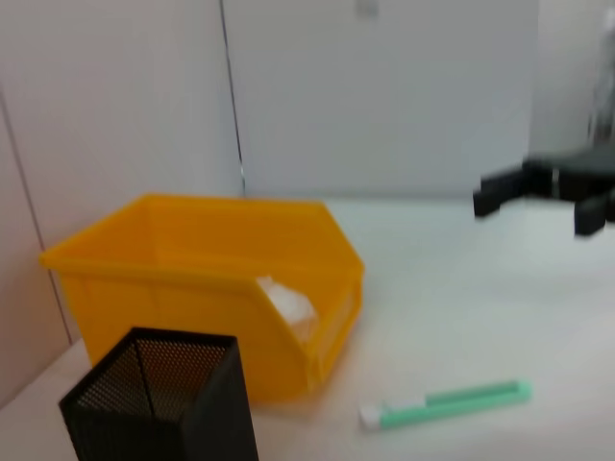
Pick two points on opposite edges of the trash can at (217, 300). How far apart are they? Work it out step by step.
True span ~ 23.9 cm
Opposite edges: (64, 294), (361, 307)
Span in the image = sqrt((361 - 64)**2 + (307 - 294)**2) = 297 px
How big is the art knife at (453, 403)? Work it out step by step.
True span ~ 12.6 cm
Opposite edges: (361, 420), (531, 390)
Span in the image = sqrt((531 - 361)**2 + (420 - 390)**2) = 173 px
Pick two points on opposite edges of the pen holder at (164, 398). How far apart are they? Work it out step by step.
True span ~ 9.8 cm
Opposite edges: (66, 394), (246, 394)
Span in the image = 246 - 66 = 180 px
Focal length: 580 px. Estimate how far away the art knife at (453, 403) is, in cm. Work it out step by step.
Distance = focal length * true span / span in the image = 580 * 12.6 / 173 = 42.2 cm
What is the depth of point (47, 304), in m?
0.52
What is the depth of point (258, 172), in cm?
85.8
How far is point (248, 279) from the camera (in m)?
0.38
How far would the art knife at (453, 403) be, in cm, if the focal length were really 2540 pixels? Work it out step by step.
Distance = focal length * true span / span in the image = 2540 * 12.6 / 173 = 185.0 cm
